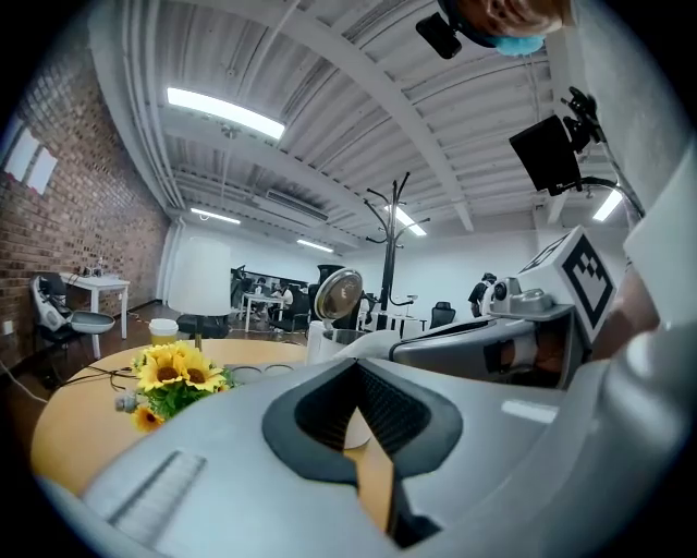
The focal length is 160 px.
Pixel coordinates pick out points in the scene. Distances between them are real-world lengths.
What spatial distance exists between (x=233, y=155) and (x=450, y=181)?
11.008 ft

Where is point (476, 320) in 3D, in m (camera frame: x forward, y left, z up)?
(0.131, -0.119, -0.041)

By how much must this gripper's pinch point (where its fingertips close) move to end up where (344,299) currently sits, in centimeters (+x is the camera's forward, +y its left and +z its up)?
(25.1, 2.1, 0.7)

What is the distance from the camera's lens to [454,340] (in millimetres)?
97

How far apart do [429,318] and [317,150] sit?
148.25 inches

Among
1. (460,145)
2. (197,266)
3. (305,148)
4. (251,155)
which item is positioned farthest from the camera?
(305,148)

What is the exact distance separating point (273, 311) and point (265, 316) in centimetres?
93.0

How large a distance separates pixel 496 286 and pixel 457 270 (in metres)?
3.66

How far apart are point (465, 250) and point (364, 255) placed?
2.76 m

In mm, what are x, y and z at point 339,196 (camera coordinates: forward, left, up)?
(2699, 197, 1425)

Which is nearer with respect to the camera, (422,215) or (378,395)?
(378,395)

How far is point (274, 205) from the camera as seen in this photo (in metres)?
2.95

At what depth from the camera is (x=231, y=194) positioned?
2.67 metres

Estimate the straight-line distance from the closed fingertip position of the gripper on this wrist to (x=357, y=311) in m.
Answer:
1.00

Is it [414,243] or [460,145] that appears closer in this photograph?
[460,145]

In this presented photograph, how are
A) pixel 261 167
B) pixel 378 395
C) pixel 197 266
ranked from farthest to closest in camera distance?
pixel 261 167, pixel 197 266, pixel 378 395

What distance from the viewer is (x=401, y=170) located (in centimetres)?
220.1

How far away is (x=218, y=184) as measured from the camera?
2.38 metres

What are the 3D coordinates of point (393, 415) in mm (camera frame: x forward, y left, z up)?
(68, -22, -70)

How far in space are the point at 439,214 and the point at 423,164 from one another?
150.6cm

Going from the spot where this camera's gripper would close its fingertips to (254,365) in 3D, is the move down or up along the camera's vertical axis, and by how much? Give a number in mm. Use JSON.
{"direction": "down", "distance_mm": 188}

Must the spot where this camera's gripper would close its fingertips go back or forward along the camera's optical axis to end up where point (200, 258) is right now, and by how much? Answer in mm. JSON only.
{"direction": "forward", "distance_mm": 178}

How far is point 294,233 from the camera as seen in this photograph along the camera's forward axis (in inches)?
189.43

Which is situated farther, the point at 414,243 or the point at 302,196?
the point at 414,243

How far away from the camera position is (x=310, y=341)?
379 millimetres

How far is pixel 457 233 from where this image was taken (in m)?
3.18

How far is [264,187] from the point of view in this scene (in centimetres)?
291.0
